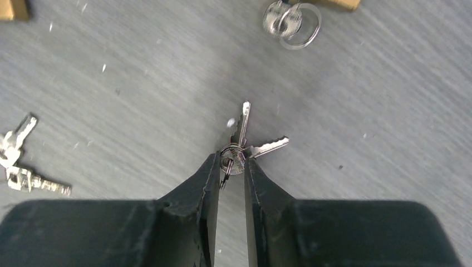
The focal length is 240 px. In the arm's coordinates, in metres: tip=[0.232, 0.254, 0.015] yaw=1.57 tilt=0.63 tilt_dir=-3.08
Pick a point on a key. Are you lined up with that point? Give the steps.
Key: at (23, 181)
Where the gripper would land if it went straight down: (232, 159)
Gap right in the picture ≈ -0.141 m
Gap up in the picture ≈ -0.017 m
Picture right, in the arm's axes = (cos(yaw), sin(yaw)) = (cos(1.57), sin(1.57)) = (0.001, 1.000)
Picture up, in the arm's axes = (-sin(yaw), cos(yaw)) = (-1.000, 0.001)
Move = gap right × picture right + gap up × picture up = -0.141 × (0.001, 1.000) + (-0.017) × (-1.000, 0.001) = (0.017, -0.141) m
Goal = tip + move = (0.232, 0.254) + (0.017, -0.141) = (0.249, 0.113) m
Distance to move = √(0.017² + (-0.141)²) = 0.142 m
Lined up (within 0.02 m)? 0.142 ≥ 0.02, so no
